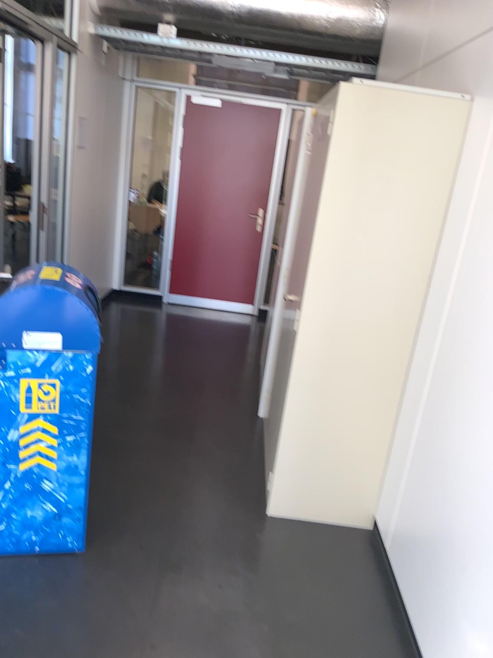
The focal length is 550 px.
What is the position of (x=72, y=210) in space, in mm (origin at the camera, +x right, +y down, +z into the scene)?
(-1368, -905, 4258)

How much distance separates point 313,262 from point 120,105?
330cm

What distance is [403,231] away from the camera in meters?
2.21

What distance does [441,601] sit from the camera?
1.72 meters

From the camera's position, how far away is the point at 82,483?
2098 millimetres

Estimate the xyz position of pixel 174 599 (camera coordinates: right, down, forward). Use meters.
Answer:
(-0.27, 1.00, 2.02)

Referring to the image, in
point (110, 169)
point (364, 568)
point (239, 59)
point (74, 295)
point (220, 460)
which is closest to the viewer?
point (74, 295)

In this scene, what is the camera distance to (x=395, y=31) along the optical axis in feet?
10.9

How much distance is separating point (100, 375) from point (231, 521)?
5.67 feet

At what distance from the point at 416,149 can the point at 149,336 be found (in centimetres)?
311

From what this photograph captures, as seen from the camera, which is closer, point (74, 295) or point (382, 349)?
point (74, 295)

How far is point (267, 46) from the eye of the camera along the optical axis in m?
4.09

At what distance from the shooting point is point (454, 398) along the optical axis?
1.82m

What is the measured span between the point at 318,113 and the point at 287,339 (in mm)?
1005

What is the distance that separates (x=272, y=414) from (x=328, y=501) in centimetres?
65

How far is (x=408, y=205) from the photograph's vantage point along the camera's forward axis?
2.18m

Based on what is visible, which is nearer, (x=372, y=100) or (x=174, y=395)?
(x=372, y=100)

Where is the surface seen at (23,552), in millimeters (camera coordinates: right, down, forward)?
(-874, 877, 2129)

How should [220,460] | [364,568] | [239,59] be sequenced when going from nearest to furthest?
[364,568]
[220,460]
[239,59]

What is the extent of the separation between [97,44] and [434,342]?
11.7 feet

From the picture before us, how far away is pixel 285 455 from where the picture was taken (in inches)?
98.5

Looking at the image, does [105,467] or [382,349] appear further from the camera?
[105,467]

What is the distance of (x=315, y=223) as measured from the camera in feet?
7.25
